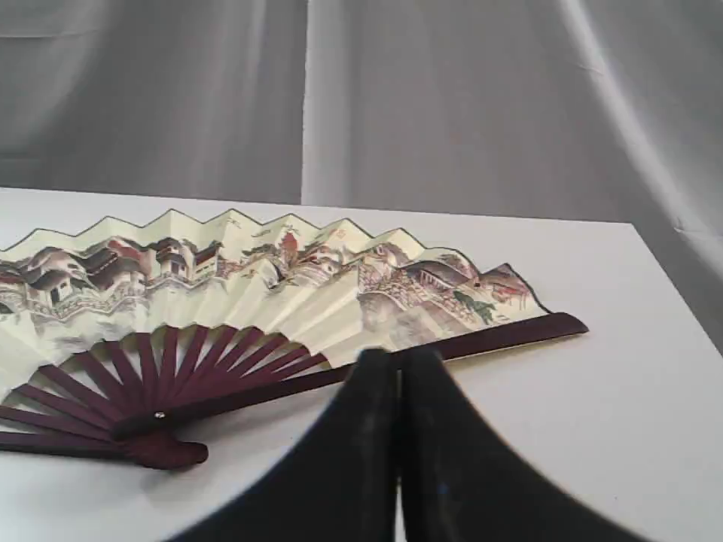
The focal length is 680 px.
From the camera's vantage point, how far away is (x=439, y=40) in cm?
131.6

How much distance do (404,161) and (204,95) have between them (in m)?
0.427

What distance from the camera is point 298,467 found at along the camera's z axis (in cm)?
7.8

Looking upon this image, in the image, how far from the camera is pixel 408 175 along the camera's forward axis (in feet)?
4.706

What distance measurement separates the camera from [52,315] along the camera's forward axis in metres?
0.497

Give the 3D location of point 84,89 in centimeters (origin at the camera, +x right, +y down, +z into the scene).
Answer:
(-56.6, -37.4, 141.7)

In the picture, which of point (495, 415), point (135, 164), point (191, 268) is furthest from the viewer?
point (135, 164)

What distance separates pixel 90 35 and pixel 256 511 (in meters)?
1.487

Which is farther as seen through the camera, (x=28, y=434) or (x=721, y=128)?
(x=721, y=128)

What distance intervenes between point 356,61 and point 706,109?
715 millimetres

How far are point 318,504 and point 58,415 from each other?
0.384 metres

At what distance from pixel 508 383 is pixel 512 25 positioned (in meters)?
1.031

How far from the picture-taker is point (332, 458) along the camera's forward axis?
0.261 ft

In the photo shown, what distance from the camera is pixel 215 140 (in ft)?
4.655

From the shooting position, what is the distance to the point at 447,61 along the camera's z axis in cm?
133.2

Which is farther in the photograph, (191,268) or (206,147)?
(206,147)

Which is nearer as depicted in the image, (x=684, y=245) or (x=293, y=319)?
(x=293, y=319)

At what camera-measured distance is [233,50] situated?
4.374ft

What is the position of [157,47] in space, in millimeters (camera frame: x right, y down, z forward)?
(-403, -443, 1356)

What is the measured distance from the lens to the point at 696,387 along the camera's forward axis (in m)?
0.452

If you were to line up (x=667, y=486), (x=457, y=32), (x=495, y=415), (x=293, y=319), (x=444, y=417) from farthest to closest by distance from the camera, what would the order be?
(x=457, y=32) → (x=293, y=319) → (x=495, y=415) → (x=667, y=486) → (x=444, y=417)

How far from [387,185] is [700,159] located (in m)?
0.652

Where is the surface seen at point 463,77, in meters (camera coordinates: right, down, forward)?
(0.205, -0.388, 1.343)
